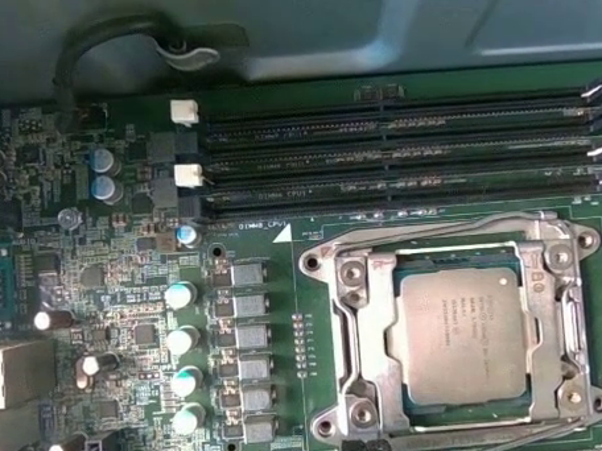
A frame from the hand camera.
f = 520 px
From this vantage point, how far off is the point at (293, 104)?
18.3 centimeters
Range to the point at (178, 206)?
16.3 centimeters
Give me the direct distance from the closed cpu cover @ (362, 330) to the point at (465, 433).
4.9 centimeters
Need depth of the closed cpu cover @ (362, 330) from the camera.
16.8 centimeters
Give me the depth of the point at (462, 169).
17.5 centimeters
the camera and the point at (164, 92) more than 30 centimeters apart? True or false?
False
Say the depth of the point at (567, 281).
16.7 centimeters
What distance is the point at (465, 433) from the camera at?
16.6 centimeters
